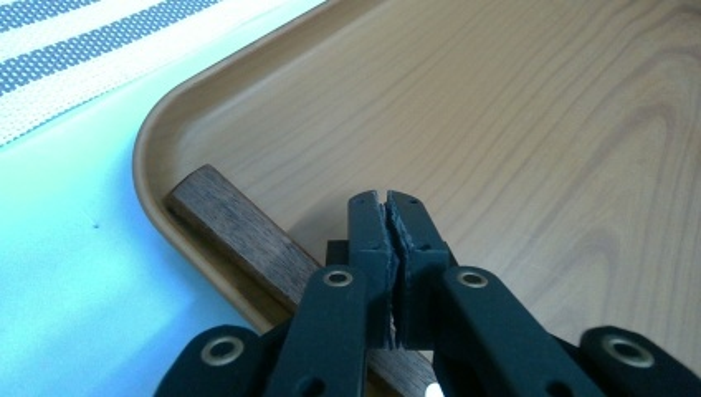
range delta the spot at x=678, y=100 minus the dark wooden handle at x=240, y=232: 4 inches.
